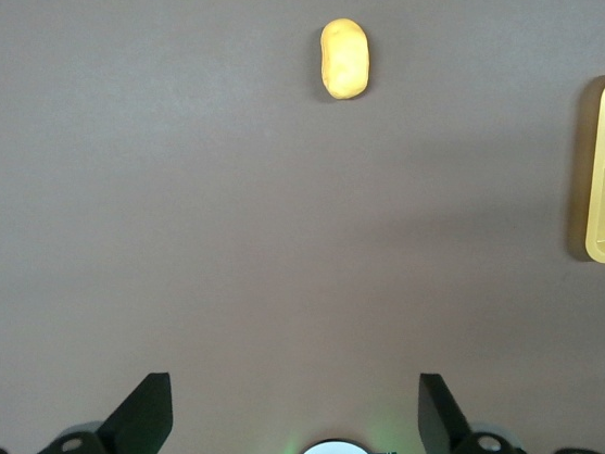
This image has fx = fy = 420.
### I want to know how far the potato at (344, 59) is from the camera.
506 mm.

### I want the one farther from the camera, the spot at pixel (82, 373) or the spot at pixel (588, 197).
The spot at pixel (82, 373).

### The spot at pixel (108, 43) — depth?
567 mm.

### Report the point-to-point distance between the potato at (344, 59) and the spot at pixel (108, 43).
313 mm.

### Can you measure the spot at pixel (82, 373) to the spot at pixel (234, 72)?
538 mm.

### I'm checking: the spot at pixel (534, 63) further than 320 mm from the camera?
Yes.

### What distance separates the spot at pixel (158, 230) from the camera?
626 mm.

### What depth would a depth sensor at the camera report for the spot at pixel (412, 93)?
555 mm.

